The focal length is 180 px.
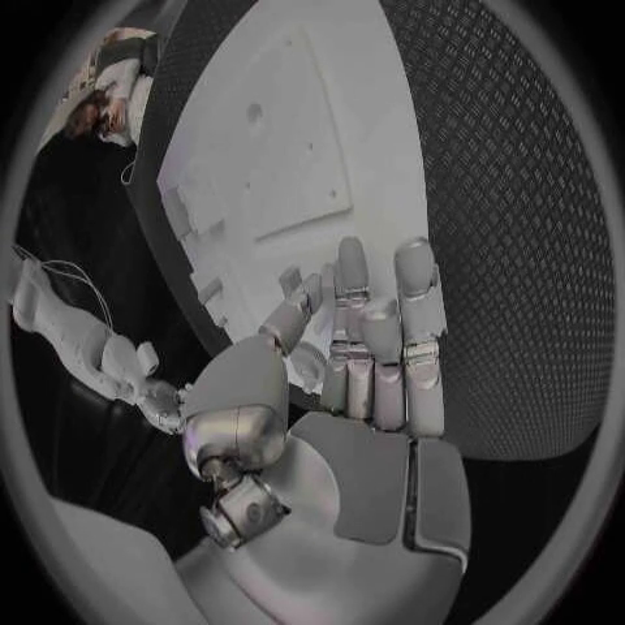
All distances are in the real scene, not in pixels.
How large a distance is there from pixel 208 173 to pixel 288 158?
115 millimetres

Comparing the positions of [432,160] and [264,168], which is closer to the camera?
[432,160]

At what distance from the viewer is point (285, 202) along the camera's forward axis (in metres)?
0.129

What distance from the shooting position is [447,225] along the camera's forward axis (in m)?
0.092

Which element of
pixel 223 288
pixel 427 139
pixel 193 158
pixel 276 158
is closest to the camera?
pixel 427 139

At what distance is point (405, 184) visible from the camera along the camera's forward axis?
0.090m

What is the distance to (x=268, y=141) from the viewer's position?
10.8cm

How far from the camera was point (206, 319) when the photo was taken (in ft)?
1.410

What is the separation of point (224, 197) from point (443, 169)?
0.199 metres

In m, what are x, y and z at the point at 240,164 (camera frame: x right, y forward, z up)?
(-0.068, 0.130, 0.106)

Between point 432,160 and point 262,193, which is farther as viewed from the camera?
point 262,193

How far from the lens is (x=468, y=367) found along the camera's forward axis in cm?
12.9

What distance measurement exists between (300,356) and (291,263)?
10.9 centimetres

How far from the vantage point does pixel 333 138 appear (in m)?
0.090

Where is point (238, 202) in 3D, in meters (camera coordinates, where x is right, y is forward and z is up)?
(-0.077, 0.155, 0.088)

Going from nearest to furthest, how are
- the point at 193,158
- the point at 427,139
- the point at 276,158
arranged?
the point at 427,139 → the point at 276,158 → the point at 193,158

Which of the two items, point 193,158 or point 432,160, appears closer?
point 432,160

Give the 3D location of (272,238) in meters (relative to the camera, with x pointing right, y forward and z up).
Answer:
(-0.041, 0.164, 0.056)

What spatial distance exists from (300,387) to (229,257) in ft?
0.739

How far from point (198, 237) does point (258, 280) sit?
0.436ft

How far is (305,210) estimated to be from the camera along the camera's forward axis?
0.124m

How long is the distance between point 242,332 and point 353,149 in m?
0.273

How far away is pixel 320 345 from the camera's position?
215 millimetres
